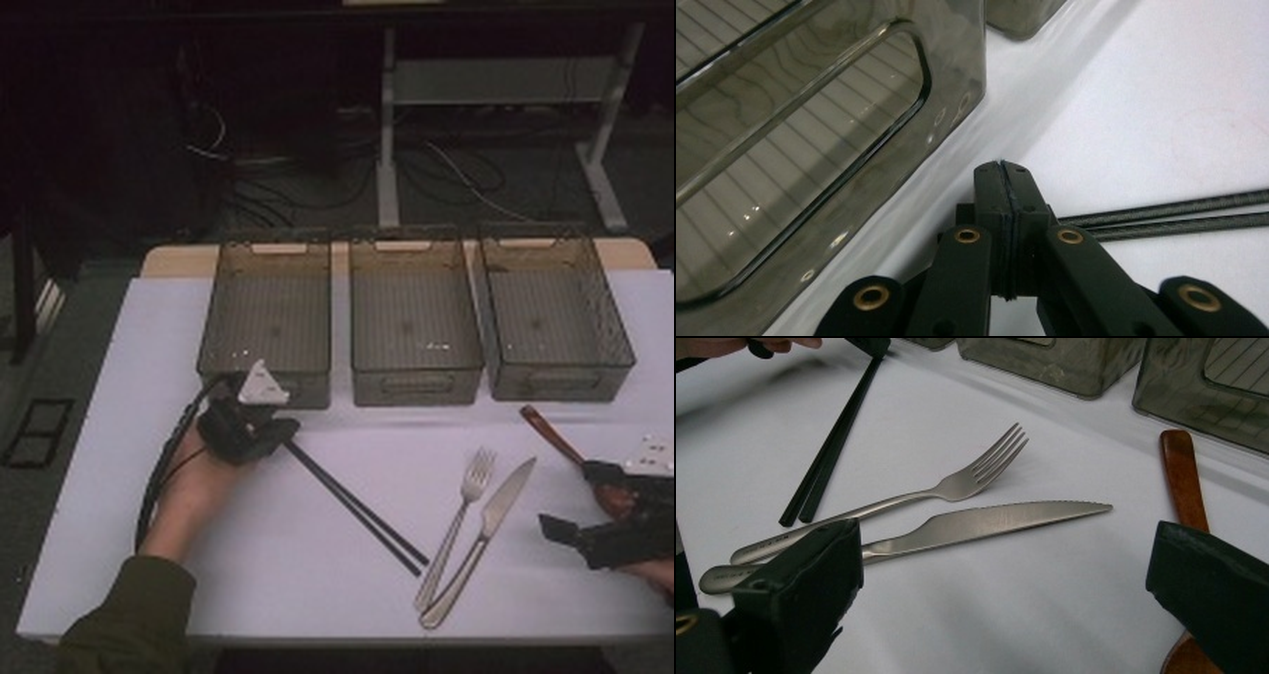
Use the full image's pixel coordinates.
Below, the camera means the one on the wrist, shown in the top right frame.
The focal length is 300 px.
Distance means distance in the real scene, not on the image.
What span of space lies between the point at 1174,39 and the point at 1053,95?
0.07 m

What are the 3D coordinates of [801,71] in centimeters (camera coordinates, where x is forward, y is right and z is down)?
(6.2, -3.5, -2.0)

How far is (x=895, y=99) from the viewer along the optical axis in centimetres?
13.9

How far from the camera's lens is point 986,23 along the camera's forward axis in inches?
6.13

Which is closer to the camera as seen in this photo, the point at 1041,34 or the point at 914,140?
the point at 914,140

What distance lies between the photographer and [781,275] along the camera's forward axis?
0.302 feet

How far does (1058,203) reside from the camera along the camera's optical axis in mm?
118

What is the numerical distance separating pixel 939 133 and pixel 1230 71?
0.13m

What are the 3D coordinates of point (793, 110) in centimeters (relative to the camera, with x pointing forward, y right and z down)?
(6.5, -3.9, -1.3)

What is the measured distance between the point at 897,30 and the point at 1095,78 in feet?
0.33

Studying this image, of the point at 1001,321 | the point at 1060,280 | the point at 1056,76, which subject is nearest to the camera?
the point at 1060,280

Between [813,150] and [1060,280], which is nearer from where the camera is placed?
[1060,280]

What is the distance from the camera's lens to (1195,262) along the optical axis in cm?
10.6

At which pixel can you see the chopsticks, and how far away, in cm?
[1164,214], 11.3 cm

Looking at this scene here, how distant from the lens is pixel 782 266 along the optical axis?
3.57 inches

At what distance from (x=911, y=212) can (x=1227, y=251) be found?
0.12 m

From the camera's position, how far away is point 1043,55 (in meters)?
0.15

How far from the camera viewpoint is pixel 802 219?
0.284ft
